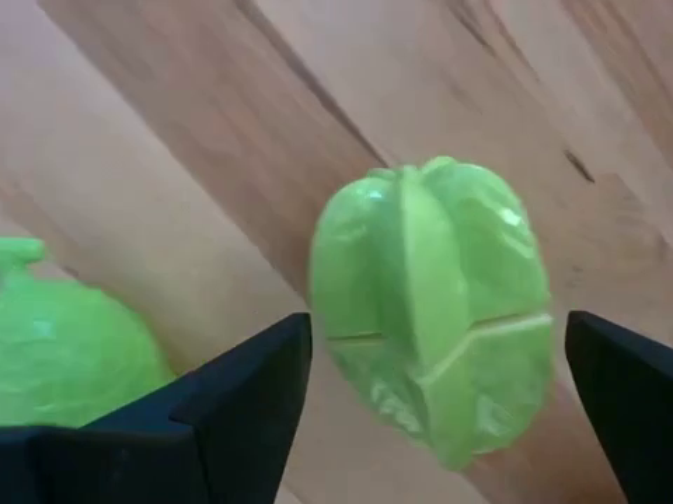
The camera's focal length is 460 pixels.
i need the depth for the stem at (0, 251)
(Unit: inches) Roughly is fine. Just the number.
4
As seen by the hand camera, should the hand move up or down to line up on the stem at (0, 251)?
up
Could you tell me how far to the left or right the stem at (0, 251) is from the fingers in inches? Roughly is fine.
4 to the left
